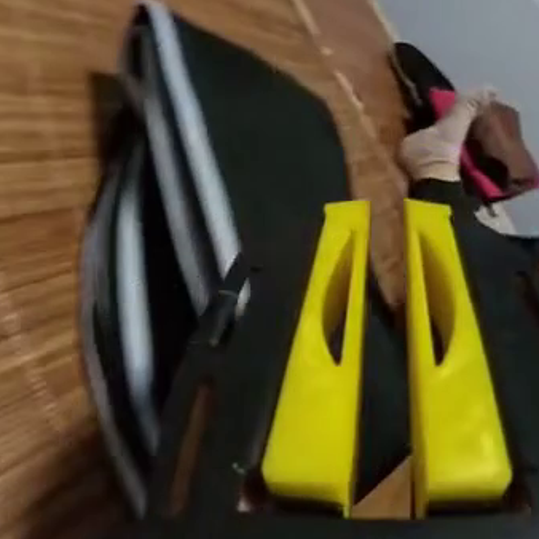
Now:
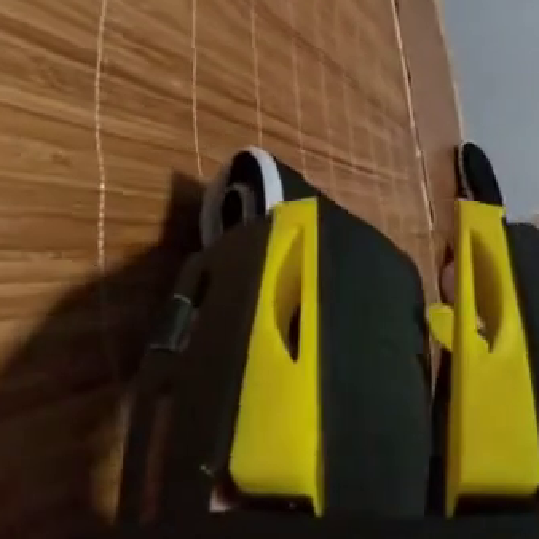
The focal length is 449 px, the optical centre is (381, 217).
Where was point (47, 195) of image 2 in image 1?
[8, 73]
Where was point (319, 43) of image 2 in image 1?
out of view
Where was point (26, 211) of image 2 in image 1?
out of view
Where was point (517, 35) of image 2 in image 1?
out of view
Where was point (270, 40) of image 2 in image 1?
out of view
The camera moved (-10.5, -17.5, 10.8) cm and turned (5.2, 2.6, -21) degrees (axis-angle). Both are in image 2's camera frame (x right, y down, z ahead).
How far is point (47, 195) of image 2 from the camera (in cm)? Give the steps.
Match in image 1: (8, 73)
Lens distortion: too large to triangulate
Estimated depth ≈ 15.6 cm
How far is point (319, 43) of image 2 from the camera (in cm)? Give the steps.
Match in image 1: out of view, so can't triangulate
Estimated depth ≈ 47.5 cm
